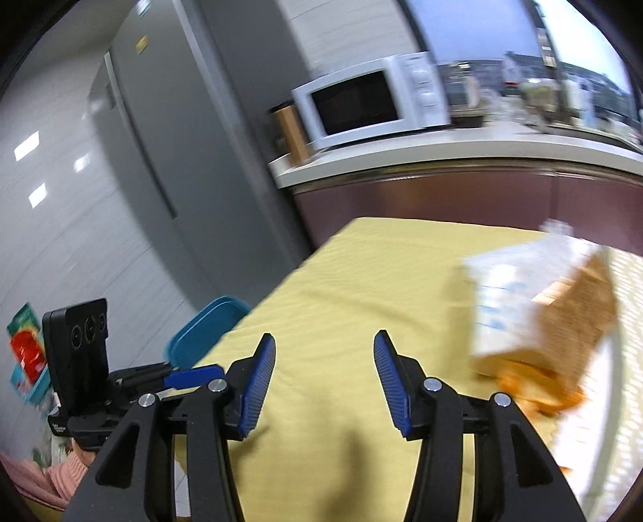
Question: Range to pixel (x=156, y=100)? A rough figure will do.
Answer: Around 0.51 m

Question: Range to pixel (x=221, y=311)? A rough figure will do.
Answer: Around 0.51 m

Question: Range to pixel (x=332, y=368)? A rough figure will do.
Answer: Around 0.22 m

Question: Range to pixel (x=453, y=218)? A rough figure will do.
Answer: Around 0.54 m

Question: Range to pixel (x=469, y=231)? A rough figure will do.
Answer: Around 0.30 m

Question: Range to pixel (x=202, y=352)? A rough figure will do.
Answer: Around 0.49 m

